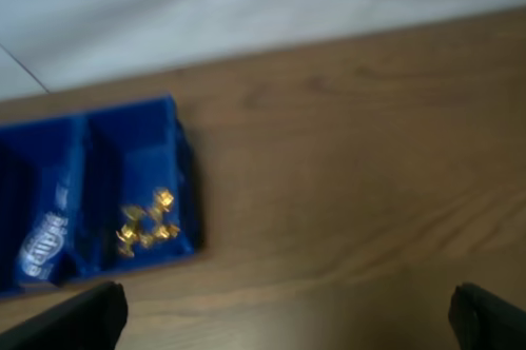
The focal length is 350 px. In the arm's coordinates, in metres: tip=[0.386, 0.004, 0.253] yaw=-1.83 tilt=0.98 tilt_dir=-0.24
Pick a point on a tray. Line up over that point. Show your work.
Tray: at (128, 154)
Going straight down, the gripper lands at: (301, 335)
Offset right in the image ≈ -0.216 m
Offset up in the image ≈ 0.199 m
Image right, in the arm's axes = (cos(yaw), sin(yaw)) = (cos(-1.83), sin(-1.83)) = (-0.256, -0.967)
Image up, in the arm's axes = (-sin(yaw), cos(yaw)) = (0.967, -0.256)
Move = offset right · image right + offset up · image up = -0.216 · (-0.256, -0.967) + 0.199 · (0.967, -0.256) = (0.248, 0.158) m
Goal = tip + move = (0.386, 0.004) + (0.248, 0.158) = (0.634, 0.162) m
Length of the move = √(0.248² + 0.158²) = 0.294 m
Already lined up (within 0.02 m)? 0.294 ≥ 0.02, so no
